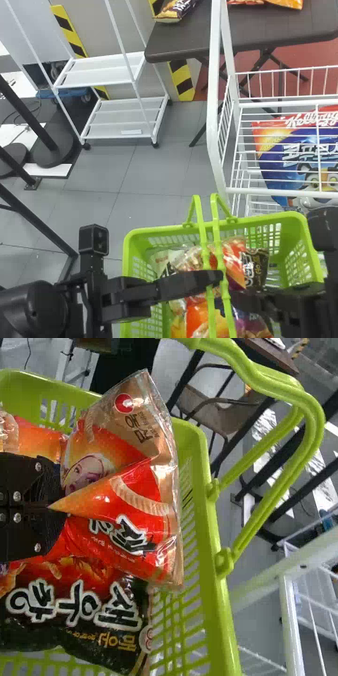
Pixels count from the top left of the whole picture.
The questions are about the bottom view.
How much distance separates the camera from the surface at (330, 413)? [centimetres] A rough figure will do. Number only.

160

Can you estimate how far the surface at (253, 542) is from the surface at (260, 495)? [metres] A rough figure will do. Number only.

0.46

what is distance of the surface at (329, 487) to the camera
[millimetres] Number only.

3036

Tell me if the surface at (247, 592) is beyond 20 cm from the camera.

yes

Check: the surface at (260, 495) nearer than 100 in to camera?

yes

